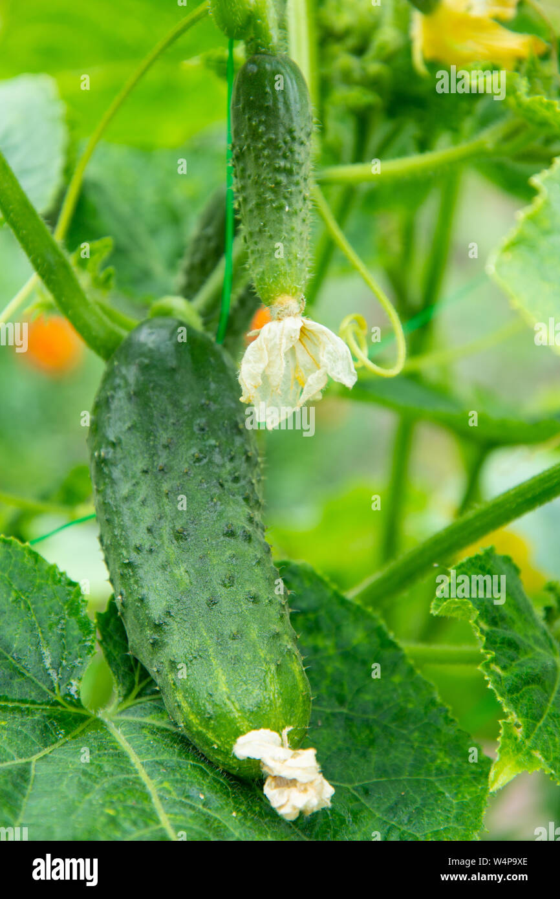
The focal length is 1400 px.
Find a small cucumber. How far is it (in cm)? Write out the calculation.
Location: (193, 541)
Edge pixels: (142, 324), (246, 774)
Size in pixels = sqrt((246 - 142)^2 + (774 - 324)^2) = 462 px
Real size: about 9.9 cm
Distance = focal length * real size / size in pixels = 1400 * 9.9 / 462 = 30.0 cm
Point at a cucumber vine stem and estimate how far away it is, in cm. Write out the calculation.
Location: (419, 343)
Edge pixels: (384, 561), (454, 173)
Size in pixels = sqrt((454 - 384)^2 + (561 - 173)^2) = 394 px
Real size: about 13.2 cm
Distance = focal length * real size / size in pixels = 1400 * 13.2 / 394 = 46.9 cm
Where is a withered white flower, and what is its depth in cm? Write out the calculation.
Location: (292, 362)
Edge pixels: (243, 402), (331, 331)
Size in pixels = sqrt((331 - 243)^2 + (402 - 331)^2) = 113 px
Real size: about 2.2 cm
Distance = focal length * real size / size in pixels = 1400 * 2.2 / 113 = 27.3 cm
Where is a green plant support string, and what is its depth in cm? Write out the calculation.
Location: (229, 215)
Edge pixels: (221, 341), (232, 43)
Size in pixels = sqrt((232 - 221)^2 + (341 - 43)^2) = 298 px
Real size: about 7.0 cm
Distance = focal length * real size / size in pixels = 1400 * 7.0 / 298 = 32.9 cm
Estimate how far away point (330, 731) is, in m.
0.315
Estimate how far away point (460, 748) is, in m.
0.316
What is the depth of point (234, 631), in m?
0.287
